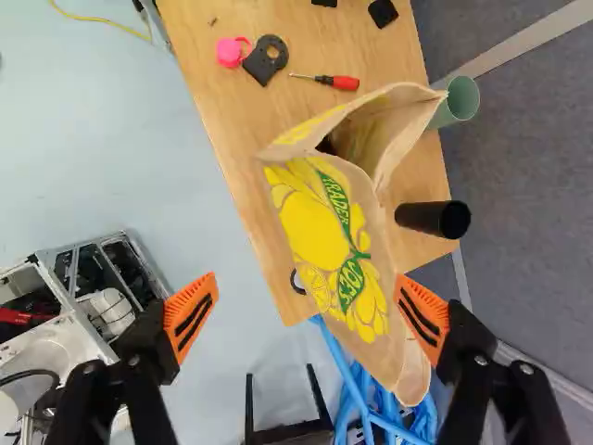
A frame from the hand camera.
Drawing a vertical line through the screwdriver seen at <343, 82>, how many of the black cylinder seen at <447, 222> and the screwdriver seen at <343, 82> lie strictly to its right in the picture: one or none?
one
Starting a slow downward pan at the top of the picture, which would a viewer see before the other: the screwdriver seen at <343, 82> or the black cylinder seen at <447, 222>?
the screwdriver
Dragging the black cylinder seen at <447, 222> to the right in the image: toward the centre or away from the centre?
away from the centre
